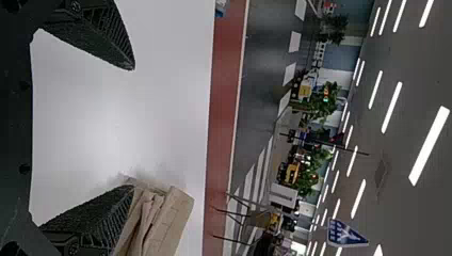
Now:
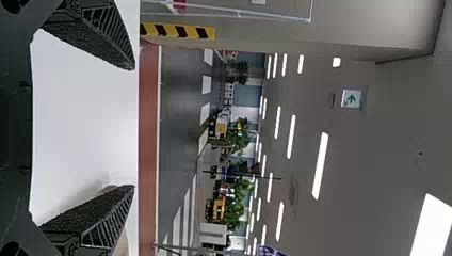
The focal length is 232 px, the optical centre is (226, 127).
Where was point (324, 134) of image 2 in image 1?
[443, 110]
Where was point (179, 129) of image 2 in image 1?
[260, 88]
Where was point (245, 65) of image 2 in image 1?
[344, 20]
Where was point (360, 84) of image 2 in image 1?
out of view
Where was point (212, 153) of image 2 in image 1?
[292, 116]
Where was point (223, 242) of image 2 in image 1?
[292, 205]
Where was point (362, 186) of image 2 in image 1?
out of view
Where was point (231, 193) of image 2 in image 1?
[307, 160]
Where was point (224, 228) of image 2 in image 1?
[295, 193]
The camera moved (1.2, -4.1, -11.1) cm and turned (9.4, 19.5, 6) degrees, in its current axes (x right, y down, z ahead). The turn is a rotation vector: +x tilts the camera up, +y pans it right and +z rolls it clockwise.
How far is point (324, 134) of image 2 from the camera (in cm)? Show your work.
Same point in image 1: (443, 110)
Lens distortion: small
Without the rotation = (443, 110) rotated by (-9.4, -19.5, -6) degrees = (326, 134)
Parallax in x = 326 - 324 = 2 px, too small to triangulate
Depth ≈ 422.7 cm
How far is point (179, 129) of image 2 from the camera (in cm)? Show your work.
Same point in image 1: (260, 88)
Lens distortion: small
Without the rotation = (260, 88) rotated by (-9.4, -19.5, -6) degrees = (178, 127)
Parallax in y = 127 - 129 = -2 px, too small to triangulate
Depth ≈ 457.2 cm
